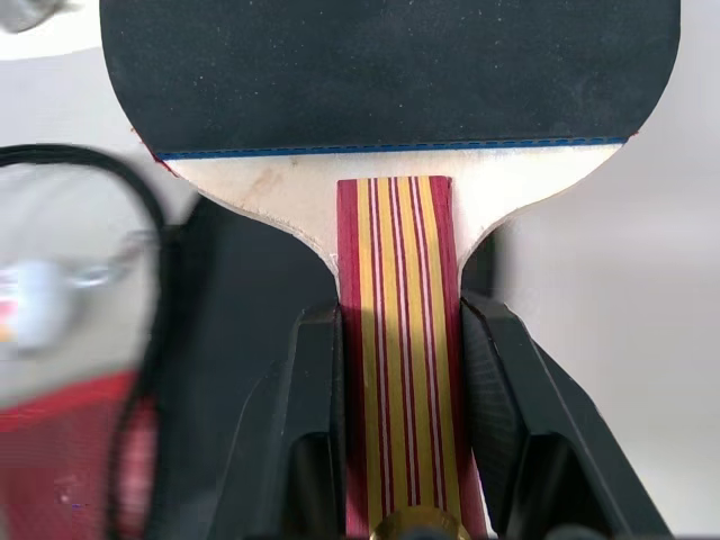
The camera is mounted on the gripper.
**Question:** Camera-to-striped wooden handle at (395,294) range? Roughly is fine.
**Answer:** approximately 9 centimeters

**Question:** Range to the point at (462,460)? Roughly is fine.
**Answer:** approximately 8 centimeters

**Question:** Tell me the distance from the viewpoint to the point at (406,173). Roughly is fine.
**Answer:** approximately 10 centimeters

**Question:** What's the range from the camera to the point at (459,479)? Roughly is fine.
**Answer:** approximately 8 centimeters

**Question:** Please estimate how far the striped wooden handle at (395,294) lies from the point at (502,77). Roughly is fine.
**Answer:** approximately 6 centimeters

**Question:** Could you estimate how far the point at (502,77) is from the camera? Roughly is fine.
**Answer:** approximately 10 centimeters

**Question:** Which sits further from the lens, the point at (509,441) or the point at (234,113)?
**Answer:** the point at (234,113)

